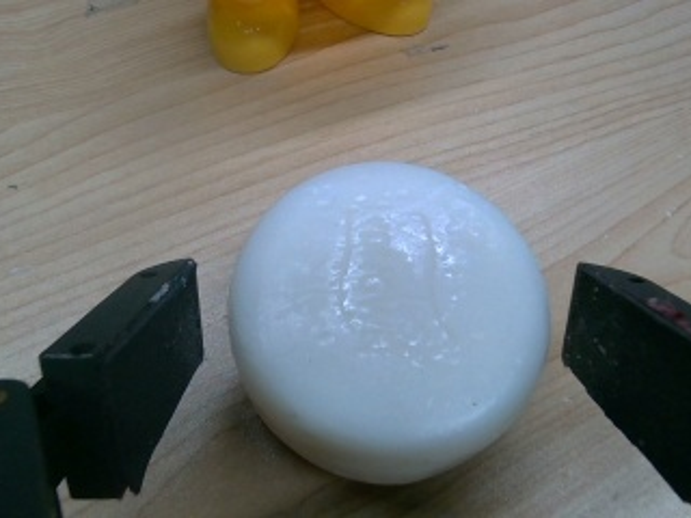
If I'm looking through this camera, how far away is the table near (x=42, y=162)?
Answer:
About 144 mm
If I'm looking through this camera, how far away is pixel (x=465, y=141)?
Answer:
About 159 mm
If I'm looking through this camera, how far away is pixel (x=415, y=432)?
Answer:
About 80 mm
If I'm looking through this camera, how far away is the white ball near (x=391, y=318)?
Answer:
About 87 mm
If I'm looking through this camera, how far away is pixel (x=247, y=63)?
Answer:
About 166 mm
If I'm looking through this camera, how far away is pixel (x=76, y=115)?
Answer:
About 155 mm
